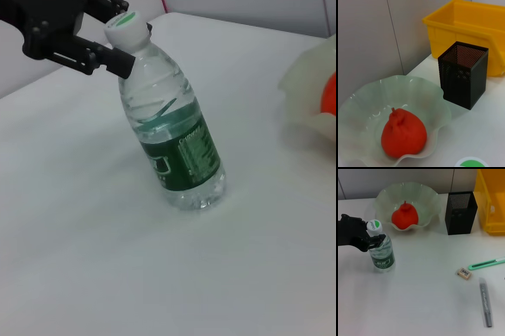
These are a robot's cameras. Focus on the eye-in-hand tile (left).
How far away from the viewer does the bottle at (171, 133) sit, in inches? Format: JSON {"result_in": 16.8}
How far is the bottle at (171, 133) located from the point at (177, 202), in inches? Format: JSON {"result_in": 3.0}
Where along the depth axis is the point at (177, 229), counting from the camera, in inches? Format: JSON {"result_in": 18.1}
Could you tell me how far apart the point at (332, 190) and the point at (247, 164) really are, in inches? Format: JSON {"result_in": 3.8}
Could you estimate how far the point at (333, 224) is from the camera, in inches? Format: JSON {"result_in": 15.8}
